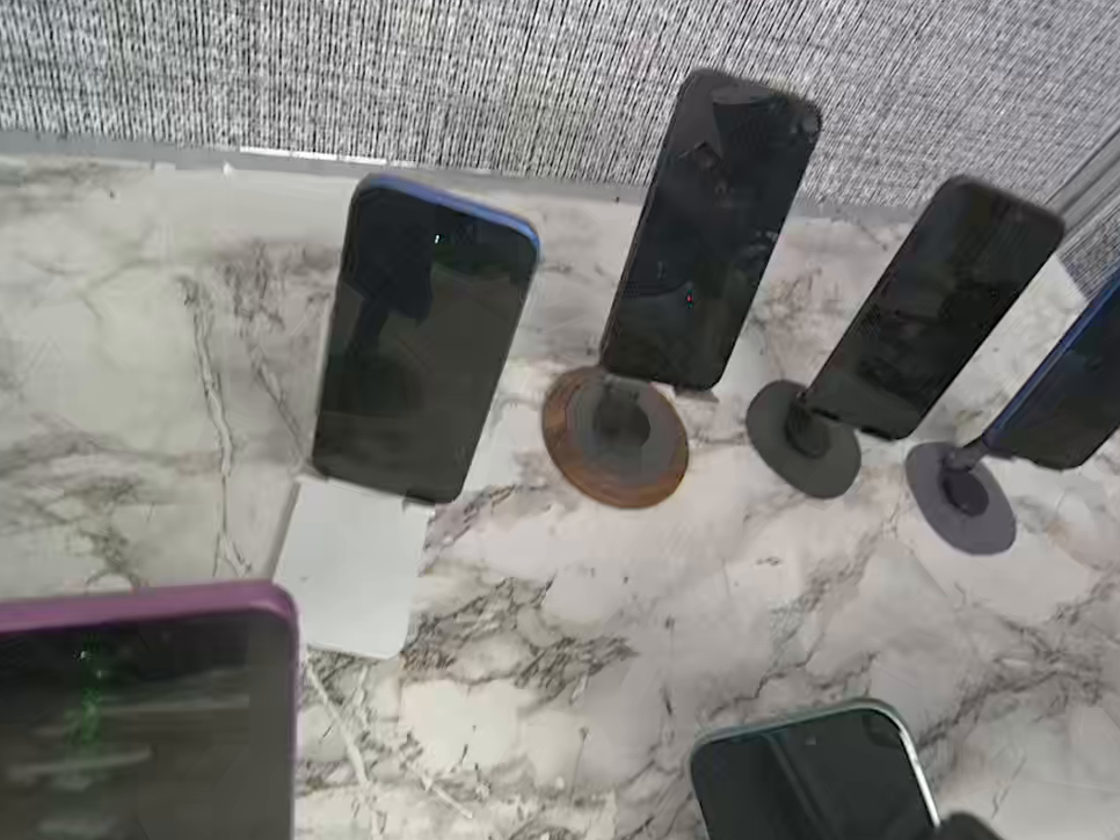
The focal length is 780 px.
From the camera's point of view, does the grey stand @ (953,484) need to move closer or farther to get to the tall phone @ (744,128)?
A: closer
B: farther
A
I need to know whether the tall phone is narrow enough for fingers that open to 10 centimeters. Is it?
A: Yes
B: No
A
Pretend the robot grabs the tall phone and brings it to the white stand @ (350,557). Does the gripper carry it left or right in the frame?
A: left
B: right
A
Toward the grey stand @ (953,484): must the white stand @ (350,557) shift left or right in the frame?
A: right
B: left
A
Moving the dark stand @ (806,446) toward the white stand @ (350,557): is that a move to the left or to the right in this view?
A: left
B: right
A
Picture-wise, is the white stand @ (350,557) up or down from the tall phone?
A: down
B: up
A
